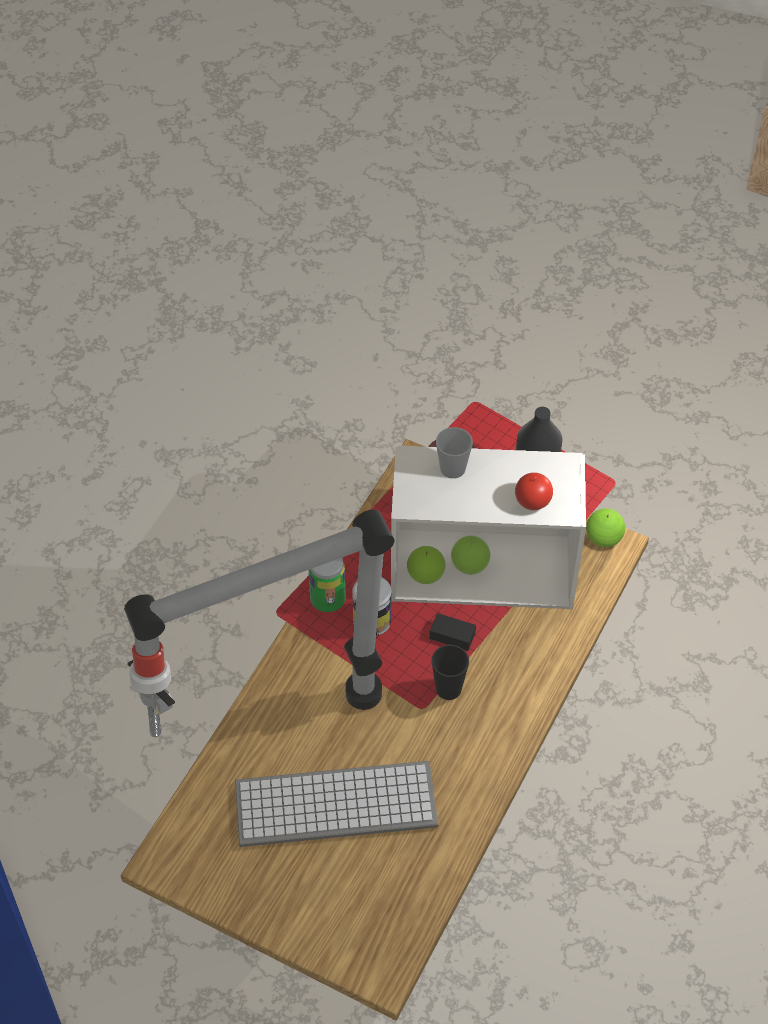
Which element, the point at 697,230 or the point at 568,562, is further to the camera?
the point at 697,230

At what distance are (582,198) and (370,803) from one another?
8.400ft

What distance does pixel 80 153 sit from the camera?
208.83 inches

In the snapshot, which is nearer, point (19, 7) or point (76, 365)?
point (76, 365)

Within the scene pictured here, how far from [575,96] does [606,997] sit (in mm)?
2883

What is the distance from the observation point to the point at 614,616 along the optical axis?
14.203ft

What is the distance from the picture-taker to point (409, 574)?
344.8cm

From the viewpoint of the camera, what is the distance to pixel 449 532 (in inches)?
139.16

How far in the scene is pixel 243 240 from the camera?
16.695ft

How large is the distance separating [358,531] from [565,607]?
2.258 ft

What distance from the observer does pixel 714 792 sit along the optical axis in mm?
4046

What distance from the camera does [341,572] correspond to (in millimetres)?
3352

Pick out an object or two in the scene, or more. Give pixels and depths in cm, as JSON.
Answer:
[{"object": "keyboard", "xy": [335, 803], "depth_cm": 317.6}, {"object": "jar", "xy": [328, 586], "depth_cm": 335.3}]

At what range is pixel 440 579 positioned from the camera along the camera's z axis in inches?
136.53

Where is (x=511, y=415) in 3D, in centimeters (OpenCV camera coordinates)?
(34.2, -25.9, 470.4)

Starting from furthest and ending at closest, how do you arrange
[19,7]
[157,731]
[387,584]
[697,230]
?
[19,7], [697,230], [387,584], [157,731]

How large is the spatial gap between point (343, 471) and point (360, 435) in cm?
12.8

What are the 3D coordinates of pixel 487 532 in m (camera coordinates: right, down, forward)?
(0.208, 0.041, 3.531)
